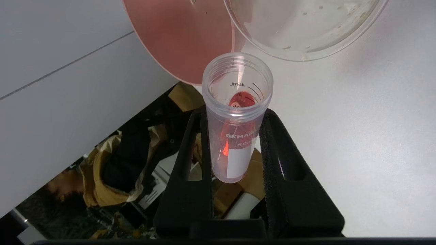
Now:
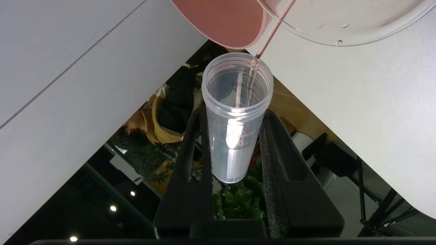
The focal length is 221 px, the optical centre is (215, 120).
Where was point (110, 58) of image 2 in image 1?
[62, 97]
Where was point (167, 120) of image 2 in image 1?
[112, 177]
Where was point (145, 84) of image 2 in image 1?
[95, 132]
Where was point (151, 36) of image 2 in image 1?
[111, 81]
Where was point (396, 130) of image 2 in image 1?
[343, 168]
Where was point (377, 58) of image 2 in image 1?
[323, 101]
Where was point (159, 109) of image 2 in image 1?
[105, 164]
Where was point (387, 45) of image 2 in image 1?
[329, 89]
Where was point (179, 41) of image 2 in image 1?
[138, 91]
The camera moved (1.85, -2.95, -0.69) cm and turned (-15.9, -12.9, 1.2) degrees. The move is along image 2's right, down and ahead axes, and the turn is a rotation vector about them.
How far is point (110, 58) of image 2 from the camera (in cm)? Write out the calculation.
In image 1: (62, 97)
Lens distortion: small
Without the rotation = (62, 97) rotated by (15.9, 12.9, -1.2) degrees = (119, 41)
Parallax in y = 41 - 58 = -17 px
Pixels from centre = 41 - 120 = -79 px
Depth = (focal length * move down - pixels from centre * move ahead) / parallax = (221 * (-2.95) - (-79) * (-0.69)) / (-17) = (-651.95 - 54.51) / (-17) = -706.46 / (-17) = 41.6 cm
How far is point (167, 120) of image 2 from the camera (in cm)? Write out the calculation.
In image 1: (112, 177)
Lens distortion: small
Without the rotation = (112, 177) rotated by (15.9, 12.9, -1.2) degrees = (171, 114)
Parallax in y = 114 - 120 = -6 px, too small to triangulate
Estimated depth ~ 109.0 cm
